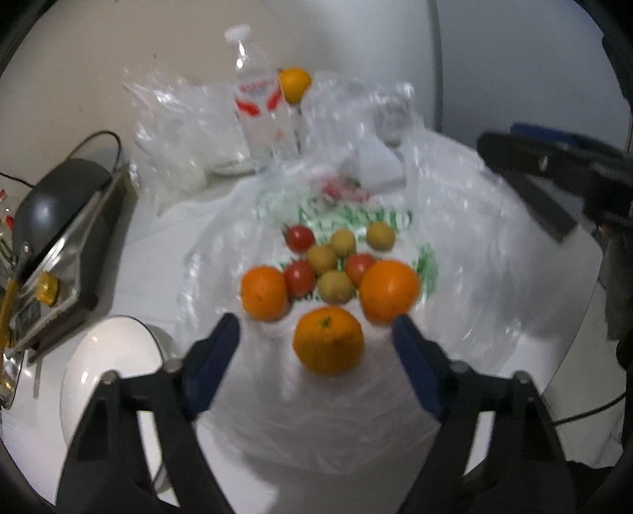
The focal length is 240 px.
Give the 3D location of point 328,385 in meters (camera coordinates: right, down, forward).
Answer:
(0.009, 0.087, 0.146)

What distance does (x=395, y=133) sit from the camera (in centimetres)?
24.7

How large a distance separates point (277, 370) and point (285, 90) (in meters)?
0.499

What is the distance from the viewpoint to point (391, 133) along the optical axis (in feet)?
0.814

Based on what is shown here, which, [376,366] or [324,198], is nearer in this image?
[376,366]

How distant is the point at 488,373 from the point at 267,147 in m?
0.318

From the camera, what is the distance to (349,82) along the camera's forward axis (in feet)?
0.714

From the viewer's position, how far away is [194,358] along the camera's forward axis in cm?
7.5

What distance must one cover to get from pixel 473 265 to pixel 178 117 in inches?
13.89

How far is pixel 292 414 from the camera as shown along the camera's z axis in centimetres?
13.4

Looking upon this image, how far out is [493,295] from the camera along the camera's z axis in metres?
0.160

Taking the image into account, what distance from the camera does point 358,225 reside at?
0.771 ft

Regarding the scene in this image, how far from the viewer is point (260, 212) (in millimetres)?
224

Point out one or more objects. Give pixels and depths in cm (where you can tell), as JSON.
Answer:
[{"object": "white bowl", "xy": [115, 356]}, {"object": "white bench", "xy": [143, 253], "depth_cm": 28.5}, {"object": "flattened clear plastic bag", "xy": [467, 277]}]

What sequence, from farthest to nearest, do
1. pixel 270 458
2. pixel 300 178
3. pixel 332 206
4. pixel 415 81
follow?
pixel 415 81
pixel 332 206
pixel 300 178
pixel 270 458

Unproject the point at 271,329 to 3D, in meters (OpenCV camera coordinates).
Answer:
(-0.033, 0.057, 0.182)

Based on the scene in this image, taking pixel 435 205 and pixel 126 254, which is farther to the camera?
pixel 126 254

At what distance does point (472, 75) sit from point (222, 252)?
2.005 feet
